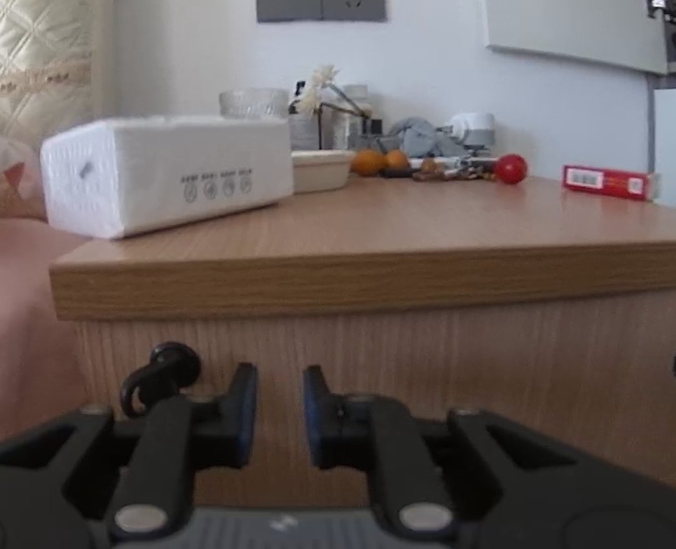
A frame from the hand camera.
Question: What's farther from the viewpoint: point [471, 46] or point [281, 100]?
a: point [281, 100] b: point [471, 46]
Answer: b

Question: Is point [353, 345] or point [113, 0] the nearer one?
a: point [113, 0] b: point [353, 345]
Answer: b

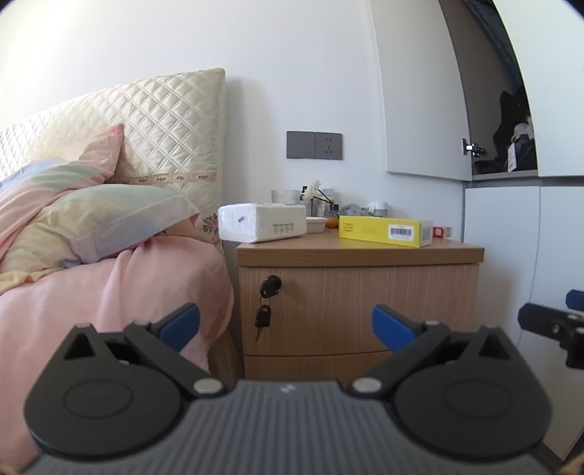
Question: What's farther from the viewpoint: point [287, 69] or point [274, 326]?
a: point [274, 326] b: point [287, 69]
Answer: b

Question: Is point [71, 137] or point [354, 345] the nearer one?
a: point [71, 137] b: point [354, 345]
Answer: b

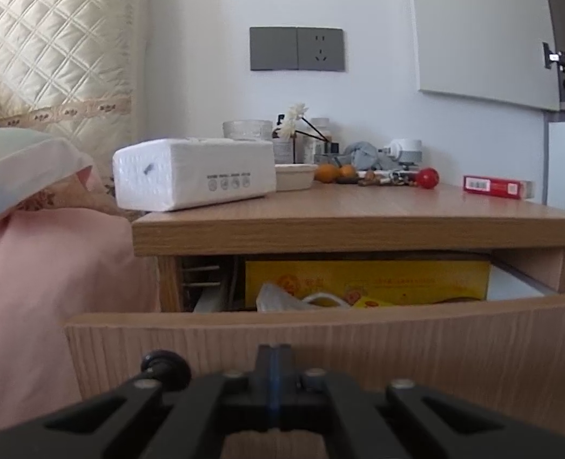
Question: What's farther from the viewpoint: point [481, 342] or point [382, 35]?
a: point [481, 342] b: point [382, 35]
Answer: b

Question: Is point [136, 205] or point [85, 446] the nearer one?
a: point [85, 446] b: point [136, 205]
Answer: a

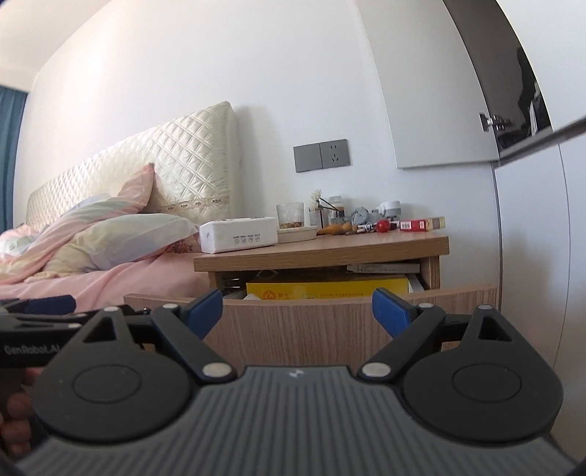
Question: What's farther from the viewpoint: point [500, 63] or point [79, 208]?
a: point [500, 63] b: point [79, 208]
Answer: a

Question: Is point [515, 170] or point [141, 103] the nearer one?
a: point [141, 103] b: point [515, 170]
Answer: b

